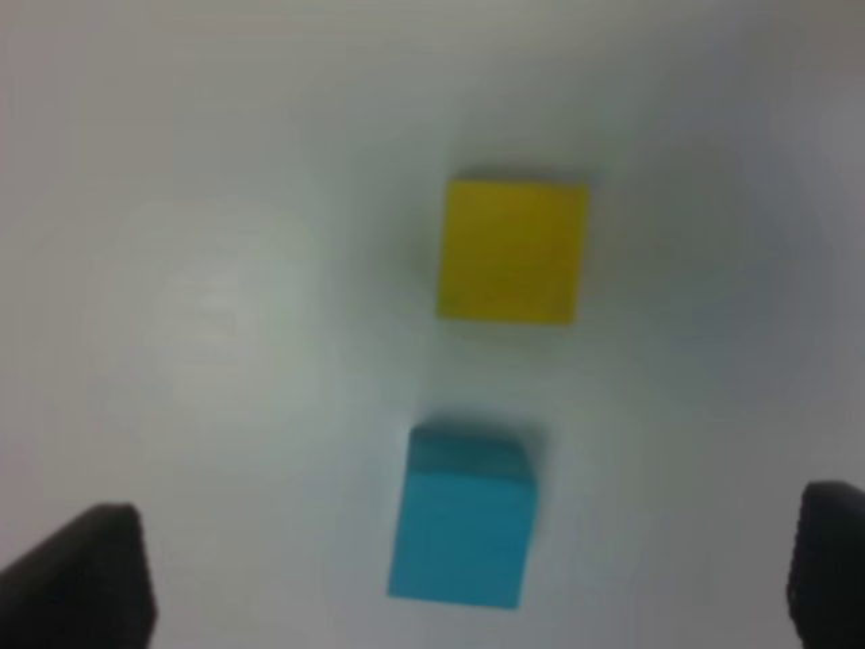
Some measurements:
Once the picture is rotated 180 degrees, which would have the larger top-origin y pixel value, the yellow block at pixel (511,242) or the sky-blue block at pixel (469,492)?
(A) the yellow block (B) the sky-blue block
(A)

Scanning the photo bottom row first and moving up, which gets encountered later, the sky-blue block at pixel (469,492) or the yellow block at pixel (511,242)?
(A) the sky-blue block (B) the yellow block
(B)

